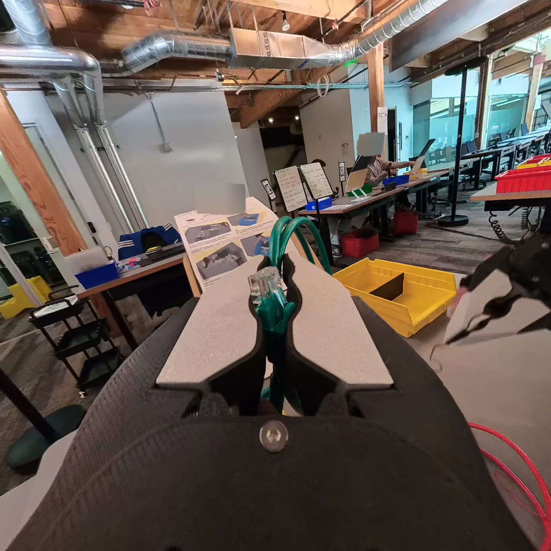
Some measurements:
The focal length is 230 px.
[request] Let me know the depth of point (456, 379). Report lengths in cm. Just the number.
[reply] 45.7
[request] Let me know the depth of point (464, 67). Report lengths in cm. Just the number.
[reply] 269.5
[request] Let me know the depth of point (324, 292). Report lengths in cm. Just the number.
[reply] 9.6
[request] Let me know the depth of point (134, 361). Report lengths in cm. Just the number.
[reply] 6.8
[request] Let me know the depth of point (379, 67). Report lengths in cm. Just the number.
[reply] 381.1
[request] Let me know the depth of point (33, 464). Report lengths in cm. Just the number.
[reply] 128.5
